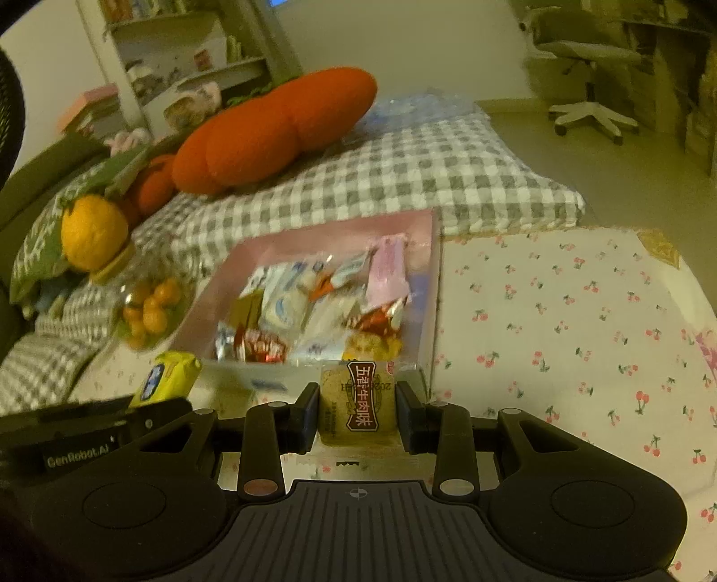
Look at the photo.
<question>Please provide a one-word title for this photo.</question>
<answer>Snacks</answer>
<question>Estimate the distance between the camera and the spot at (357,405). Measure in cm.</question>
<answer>Somewhere near 12.7 cm.</answer>
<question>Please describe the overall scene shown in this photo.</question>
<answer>A black gripper holds a small package with Chinese characters above a table covered in a cherry-patterned cloth. Behind it is an open box filled with assorted wrapped items, next to a container of small orange objects. In the background are a checkered fabric surface with a large orange cushion-like object, shelves, and a wheeled office chair.</answer>
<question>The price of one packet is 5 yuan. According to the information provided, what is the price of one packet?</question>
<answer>5 yuan</answer>
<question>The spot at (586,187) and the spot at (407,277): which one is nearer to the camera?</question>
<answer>Closer: the spot at (407,277)</answer>
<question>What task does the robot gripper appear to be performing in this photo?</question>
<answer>The gripper appears to be picking up or placing a small packaged item near an open box of assorted packets.</answer>
